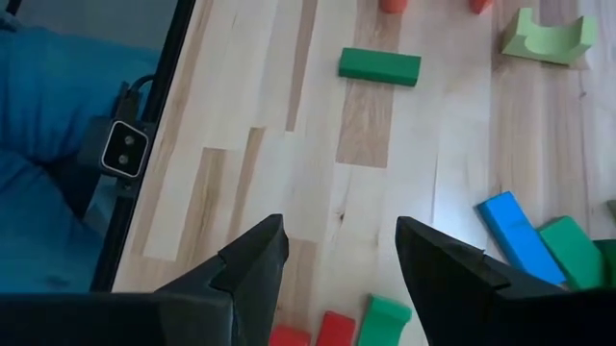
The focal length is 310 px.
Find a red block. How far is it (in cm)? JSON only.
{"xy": [337, 327], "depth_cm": 24.0}
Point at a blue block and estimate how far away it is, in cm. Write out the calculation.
Pixel: (516, 235)
Edges: (504, 253), (538, 232)
Span in the image = √((538 − 504)² + (253 − 232)²) = 40 px
True span ≈ 2.9 cm
Distance from the camera = focal length × true span / span in the image = 310 × 2.9 / 40 = 22.5 cm
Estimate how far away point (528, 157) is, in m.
0.267
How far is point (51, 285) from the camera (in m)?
0.542
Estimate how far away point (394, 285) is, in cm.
25.4
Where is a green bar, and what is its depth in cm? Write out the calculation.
Pixel: (377, 66)
Edges: (340, 61), (418, 71)
Span in the image = √((418 − 340)² + (71 − 61)²) = 79 px
True span ≈ 7.3 cm
Distance from the camera = focal length × true span / span in the image = 310 × 7.3 / 79 = 28.6 cm
